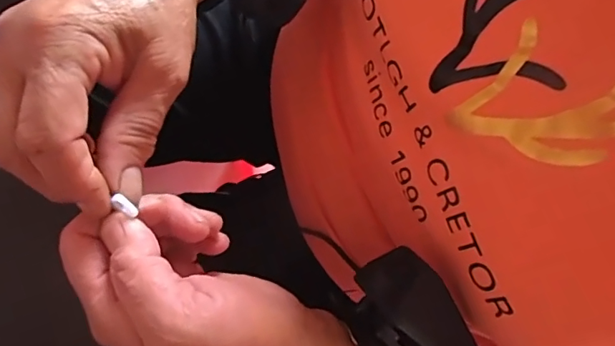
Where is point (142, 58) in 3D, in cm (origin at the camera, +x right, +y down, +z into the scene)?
(-6.7, -4.6, 19.9)

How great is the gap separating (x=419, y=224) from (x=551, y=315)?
0.065 metres

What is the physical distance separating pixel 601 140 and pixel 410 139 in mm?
79

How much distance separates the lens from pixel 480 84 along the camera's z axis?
0.197 m

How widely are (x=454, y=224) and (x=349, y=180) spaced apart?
0.110m

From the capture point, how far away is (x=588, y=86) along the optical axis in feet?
0.576

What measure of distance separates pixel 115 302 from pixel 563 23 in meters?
0.191

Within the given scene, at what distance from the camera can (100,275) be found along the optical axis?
200 millimetres

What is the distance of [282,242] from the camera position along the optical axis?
0.541m

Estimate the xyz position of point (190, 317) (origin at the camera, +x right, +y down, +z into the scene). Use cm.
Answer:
(-4.3, 5.2, 18.3)

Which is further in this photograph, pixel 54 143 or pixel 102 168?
pixel 102 168

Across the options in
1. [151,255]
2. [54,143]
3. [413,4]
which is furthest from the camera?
[413,4]

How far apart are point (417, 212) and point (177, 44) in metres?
0.132

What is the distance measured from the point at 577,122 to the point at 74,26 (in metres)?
0.175

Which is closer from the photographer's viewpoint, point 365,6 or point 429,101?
point 429,101

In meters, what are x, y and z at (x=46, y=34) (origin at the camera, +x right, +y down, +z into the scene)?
(-0.093, -0.049, 0.171)

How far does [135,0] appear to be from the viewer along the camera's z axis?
0.194 meters

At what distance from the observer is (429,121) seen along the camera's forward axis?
22.2 centimetres

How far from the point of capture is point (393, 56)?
23.0 cm

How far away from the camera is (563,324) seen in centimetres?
19.7

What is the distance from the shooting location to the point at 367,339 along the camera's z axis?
0.222 metres

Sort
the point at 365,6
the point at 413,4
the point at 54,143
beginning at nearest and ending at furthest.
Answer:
the point at 54,143 < the point at 413,4 < the point at 365,6

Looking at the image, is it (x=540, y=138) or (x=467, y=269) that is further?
(x=467, y=269)
